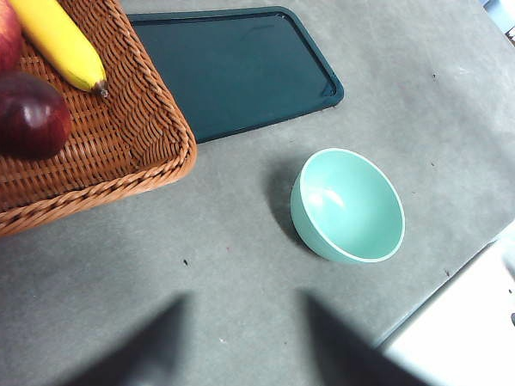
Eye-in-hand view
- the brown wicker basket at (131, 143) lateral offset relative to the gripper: Left by 10.3 centimeters.
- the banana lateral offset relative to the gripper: Left by 16.3 centimeters.
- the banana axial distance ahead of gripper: 24.6 centimeters.
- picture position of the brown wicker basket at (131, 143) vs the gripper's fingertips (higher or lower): Higher.
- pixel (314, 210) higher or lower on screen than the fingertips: Higher.
